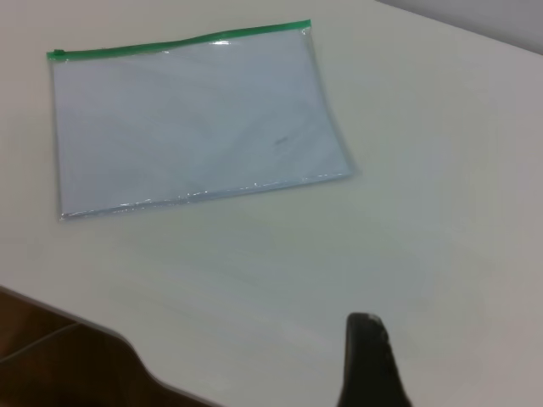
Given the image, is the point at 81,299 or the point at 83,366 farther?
the point at 83,366

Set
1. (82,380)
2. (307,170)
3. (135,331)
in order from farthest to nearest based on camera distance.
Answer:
(82,380)
(307,170)
(135,331)

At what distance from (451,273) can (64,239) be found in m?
0.37

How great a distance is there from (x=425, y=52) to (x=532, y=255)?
0.28 metres

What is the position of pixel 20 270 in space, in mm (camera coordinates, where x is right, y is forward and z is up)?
(-218, 461, -56)

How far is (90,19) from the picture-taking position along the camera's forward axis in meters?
0.62

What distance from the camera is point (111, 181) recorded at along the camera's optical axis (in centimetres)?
51.5

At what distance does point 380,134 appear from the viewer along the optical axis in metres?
0.58

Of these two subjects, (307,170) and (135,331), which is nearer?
(135,331)

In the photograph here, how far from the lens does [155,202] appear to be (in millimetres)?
508

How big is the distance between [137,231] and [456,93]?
1.318ft

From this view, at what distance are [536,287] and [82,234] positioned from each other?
434 millimetres

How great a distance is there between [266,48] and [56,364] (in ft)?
2.71

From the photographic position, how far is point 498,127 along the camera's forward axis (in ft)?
1.96

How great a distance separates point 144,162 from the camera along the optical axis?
0.53 m

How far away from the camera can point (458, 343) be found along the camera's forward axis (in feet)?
1.52

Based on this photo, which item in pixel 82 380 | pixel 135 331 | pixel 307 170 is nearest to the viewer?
pixel 135 331

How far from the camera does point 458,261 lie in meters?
0.51

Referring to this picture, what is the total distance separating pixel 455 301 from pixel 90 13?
52.5 centimetres

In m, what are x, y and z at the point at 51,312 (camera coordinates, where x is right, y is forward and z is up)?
(-0.187, 0.451, -0.091)

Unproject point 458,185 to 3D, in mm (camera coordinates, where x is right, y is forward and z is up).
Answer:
(203, 551, 23)

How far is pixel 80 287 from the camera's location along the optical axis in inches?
18.02

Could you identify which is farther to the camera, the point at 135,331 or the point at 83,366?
the point at 83,366
